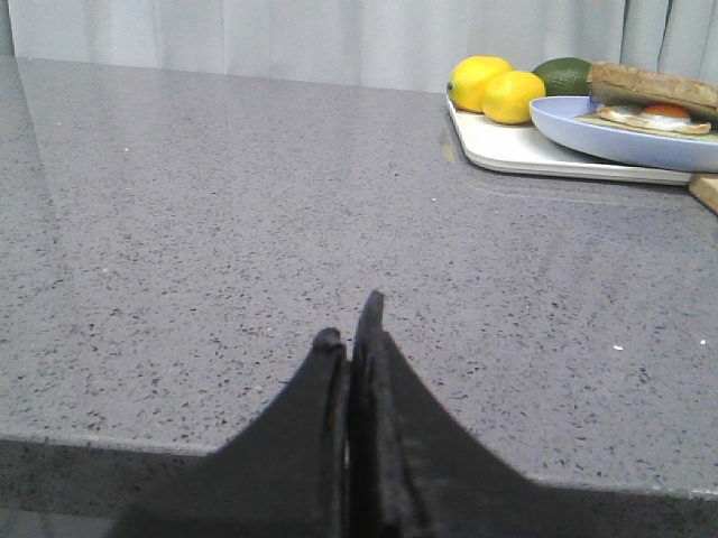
(1) Tell me which of pixel (61, 158) and pixel (84, 210) sits nearer to the lens. Answer in JSON.
Solution: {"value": "pixel (84, 210)"}
(2) Pick the farther one: pixel (60, 61) or pixel (134, 303). Answer in JSON.
Solution: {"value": "pixel (60, 61)"}
(3) In this picture, how far from the camera is pixel (652, 196), in cm? Answer in JSON.
Solution: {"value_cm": 44.1}
(4) Taking depth into account, what's the distance between pixel (60, 61) and pixel (134, 303), in cm? Answer in JSON.
Solution: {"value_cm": 66.1}
(5) i need the depth for pixel (103, 48)
In cm, please. Answer in JSON.
Solution: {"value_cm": 76.2}
(6) Please report the distance between the lens and pixel (441, 387). In cm, please. Answer in JSON.
Solution: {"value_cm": 22.2}
(7) Pixel (61, 158) and pixel (103, 48): distance, in cm? Answer in JSON.
Solution: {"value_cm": 40.8}
